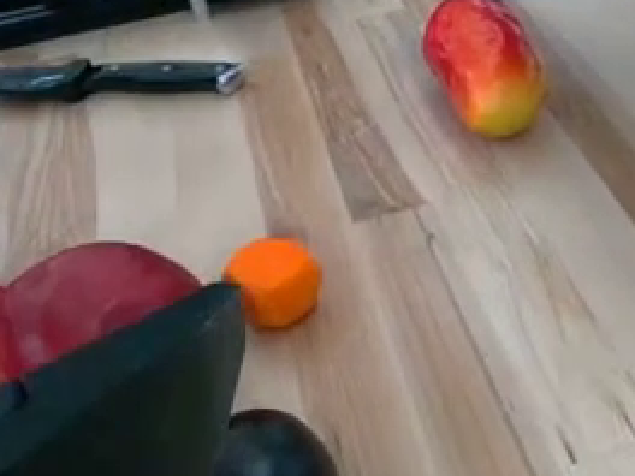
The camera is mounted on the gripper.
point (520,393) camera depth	313 mm
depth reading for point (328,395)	333 mm
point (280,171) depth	450 mm
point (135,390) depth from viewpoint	82 mm
